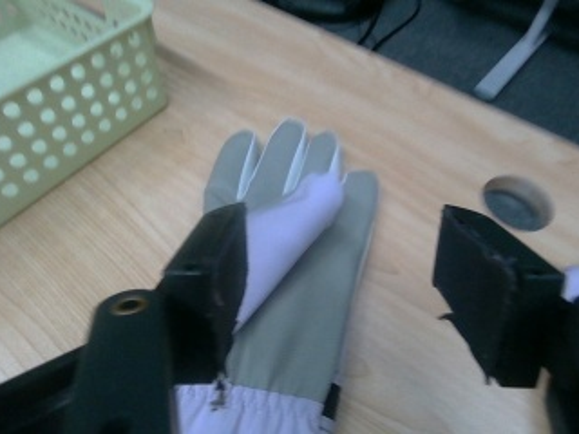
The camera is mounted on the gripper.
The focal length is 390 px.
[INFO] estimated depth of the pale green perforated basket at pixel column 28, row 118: 24.1cm.
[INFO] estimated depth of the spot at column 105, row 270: 25.0cm.
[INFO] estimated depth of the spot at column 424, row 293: 24.1cm.
